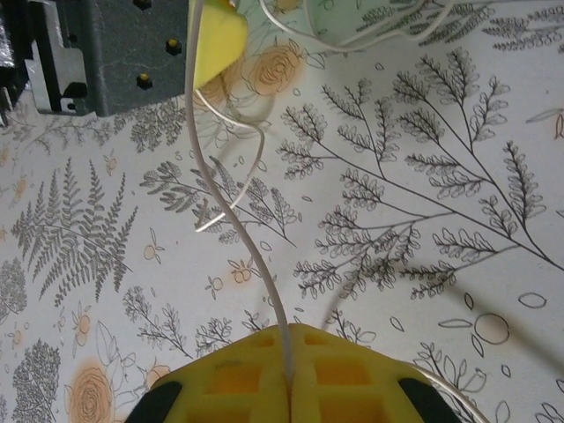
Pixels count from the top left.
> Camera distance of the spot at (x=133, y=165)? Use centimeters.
Approximately 20.8 centimetres.
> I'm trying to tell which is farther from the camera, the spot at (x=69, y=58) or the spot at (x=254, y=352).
The spot at (x=69, y=58).
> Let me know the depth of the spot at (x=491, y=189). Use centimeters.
Approximately 10.9 centimetres.
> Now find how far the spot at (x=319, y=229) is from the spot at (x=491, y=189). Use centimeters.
Approximately 6.1 centimetres.
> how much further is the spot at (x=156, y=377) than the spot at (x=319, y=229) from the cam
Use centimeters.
Approximately 2.8 centimetres.
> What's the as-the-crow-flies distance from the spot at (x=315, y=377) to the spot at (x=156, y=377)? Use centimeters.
Approximately 13.0 centimetres.
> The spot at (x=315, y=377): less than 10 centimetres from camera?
Yes.
